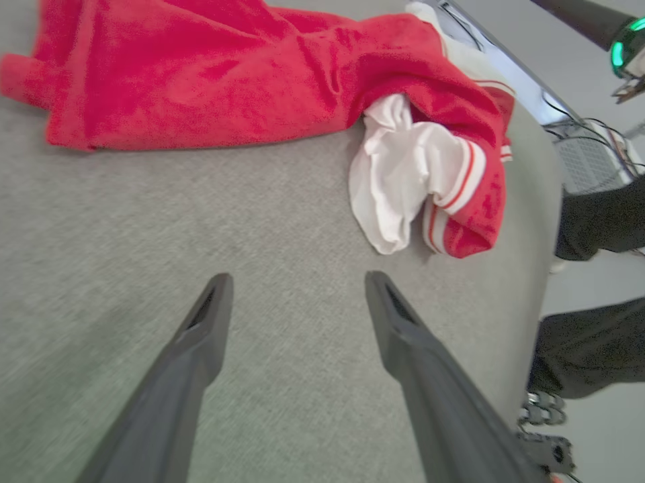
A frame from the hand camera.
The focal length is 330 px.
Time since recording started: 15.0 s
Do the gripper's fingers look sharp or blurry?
Somewhat blurry
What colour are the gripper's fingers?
Dark grey
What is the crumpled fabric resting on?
The crumpled fabric is on a flat table-like surface.
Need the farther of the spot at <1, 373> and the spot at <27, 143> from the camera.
the spot at <27, 143>
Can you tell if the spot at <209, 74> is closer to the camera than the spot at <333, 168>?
yes
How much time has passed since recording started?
15.0 s have passed since recording started.
